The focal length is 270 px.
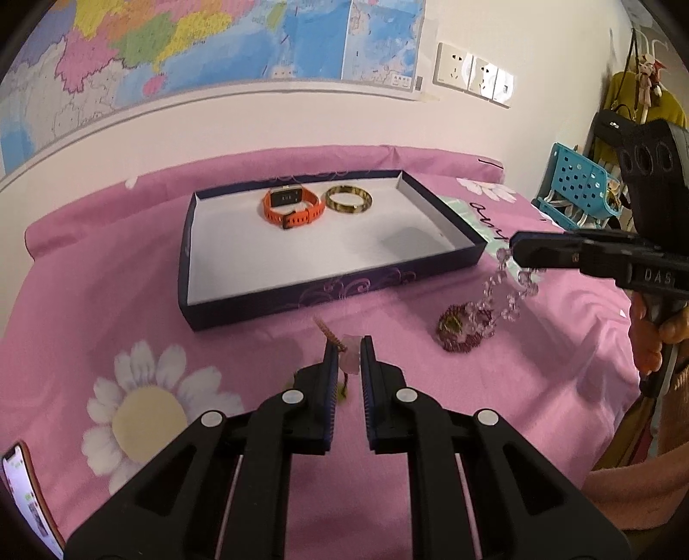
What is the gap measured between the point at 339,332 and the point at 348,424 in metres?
0.072

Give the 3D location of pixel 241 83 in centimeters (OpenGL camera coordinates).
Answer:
(-14.6, 26.9, -27.3)

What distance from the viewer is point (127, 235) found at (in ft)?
0.784

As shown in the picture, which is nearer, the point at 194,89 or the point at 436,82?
the point at 194,89

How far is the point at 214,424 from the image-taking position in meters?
0.062

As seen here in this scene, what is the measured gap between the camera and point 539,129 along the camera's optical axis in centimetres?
53.3

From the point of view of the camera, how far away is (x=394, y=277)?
0.749 ft

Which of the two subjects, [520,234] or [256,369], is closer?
[520,234]

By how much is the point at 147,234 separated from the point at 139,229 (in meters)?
0.021

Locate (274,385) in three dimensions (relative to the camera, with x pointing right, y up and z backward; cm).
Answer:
(-4.8, -7.1, -16.1)

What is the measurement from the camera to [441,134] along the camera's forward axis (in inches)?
17.92

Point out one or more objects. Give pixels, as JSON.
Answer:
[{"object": "phone", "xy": [26, 496]}, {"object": "pale pink pendant", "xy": [353, 358]}, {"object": "blue basket", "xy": [577, 194]}, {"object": "mottled bangle", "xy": [348, 200]}, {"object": "maroon beaded bracelet", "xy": [461, 330]}, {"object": "orange watch", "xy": [293, 209]}]

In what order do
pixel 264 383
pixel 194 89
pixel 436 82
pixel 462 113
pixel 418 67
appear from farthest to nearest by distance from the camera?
pixel 462 113, pixel 436 82, pixel 418 67, pixel 194 89, pixel 264 383

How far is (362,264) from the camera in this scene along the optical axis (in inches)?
10.02

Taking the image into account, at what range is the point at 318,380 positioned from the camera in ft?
0.293

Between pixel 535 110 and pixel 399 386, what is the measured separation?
0.808m

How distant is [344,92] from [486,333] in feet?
1.263

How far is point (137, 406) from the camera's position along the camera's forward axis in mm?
125
